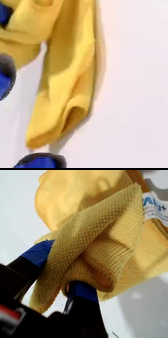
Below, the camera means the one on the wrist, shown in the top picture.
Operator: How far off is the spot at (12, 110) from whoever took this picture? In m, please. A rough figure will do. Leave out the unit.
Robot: 0.59
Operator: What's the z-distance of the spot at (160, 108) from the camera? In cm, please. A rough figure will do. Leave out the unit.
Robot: 22
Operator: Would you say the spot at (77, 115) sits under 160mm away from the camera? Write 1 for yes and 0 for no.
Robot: 0
